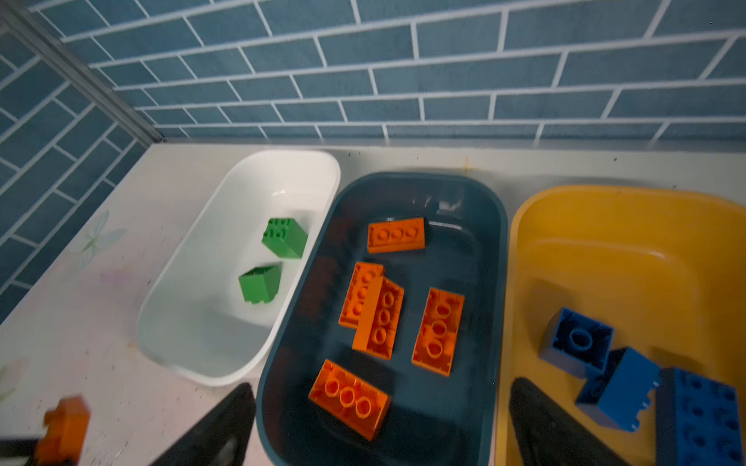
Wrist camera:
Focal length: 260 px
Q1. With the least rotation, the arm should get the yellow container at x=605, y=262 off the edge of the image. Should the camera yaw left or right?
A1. Left

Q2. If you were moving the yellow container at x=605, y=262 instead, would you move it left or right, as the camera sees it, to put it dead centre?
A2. Left

